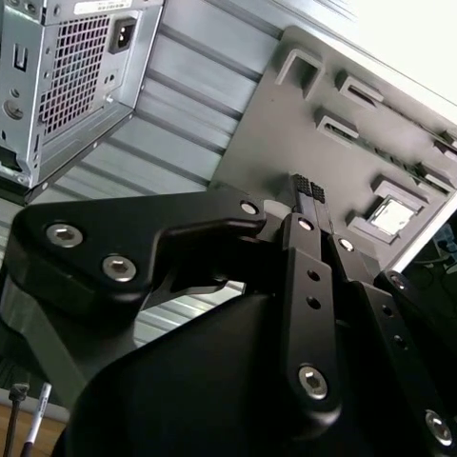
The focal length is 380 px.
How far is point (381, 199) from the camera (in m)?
0.39
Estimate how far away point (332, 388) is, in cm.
6.6
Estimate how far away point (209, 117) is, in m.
0.35
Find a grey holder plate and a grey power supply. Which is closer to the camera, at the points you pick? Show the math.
Grey holder plate: pixel (319, 114), depth: about 33.5 cm
Grey power supply: pixel (64, 62), depth: about 22.1 cm
Compare the depths: 22.1 < 33.5
Closer: grey power supply
